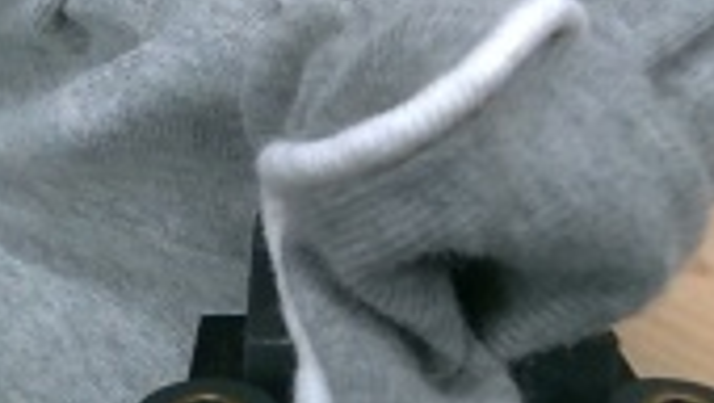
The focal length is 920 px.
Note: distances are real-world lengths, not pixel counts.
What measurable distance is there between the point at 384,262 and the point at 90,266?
5.4 cm

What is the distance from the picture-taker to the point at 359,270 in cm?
7.6

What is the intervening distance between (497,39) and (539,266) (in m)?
0.019

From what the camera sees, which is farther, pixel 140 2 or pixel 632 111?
pixel 140 2

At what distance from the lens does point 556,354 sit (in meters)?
0.082

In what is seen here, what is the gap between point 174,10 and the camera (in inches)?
3.73

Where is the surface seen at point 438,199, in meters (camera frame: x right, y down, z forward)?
(0.006, 0.000, 0.074)

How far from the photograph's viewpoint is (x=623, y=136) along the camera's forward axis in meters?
0.073

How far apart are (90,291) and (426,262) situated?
0.185 ft

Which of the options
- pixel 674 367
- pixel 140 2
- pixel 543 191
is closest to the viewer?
pixel 543 191

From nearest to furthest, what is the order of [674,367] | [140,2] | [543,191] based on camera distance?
[543,191] < [140,2] < [674,367]

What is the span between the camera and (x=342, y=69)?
80mm

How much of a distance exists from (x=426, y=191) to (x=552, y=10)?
0.018m

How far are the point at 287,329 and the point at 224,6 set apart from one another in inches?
1.38

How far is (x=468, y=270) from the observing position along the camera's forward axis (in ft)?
0.258

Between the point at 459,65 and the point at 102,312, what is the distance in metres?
0.063

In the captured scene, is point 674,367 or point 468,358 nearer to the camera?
point 468,358

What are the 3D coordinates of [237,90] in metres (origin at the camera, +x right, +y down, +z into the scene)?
(-0.012, -0.011, 0.089)

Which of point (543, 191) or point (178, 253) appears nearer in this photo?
point (543, 191)

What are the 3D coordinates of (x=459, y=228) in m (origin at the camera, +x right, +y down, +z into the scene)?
(0.008, 0.002, 0.074)

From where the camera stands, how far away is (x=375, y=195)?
7.4 centimetres

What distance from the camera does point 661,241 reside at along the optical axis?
0.075 m

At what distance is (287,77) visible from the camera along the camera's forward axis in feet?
0.279
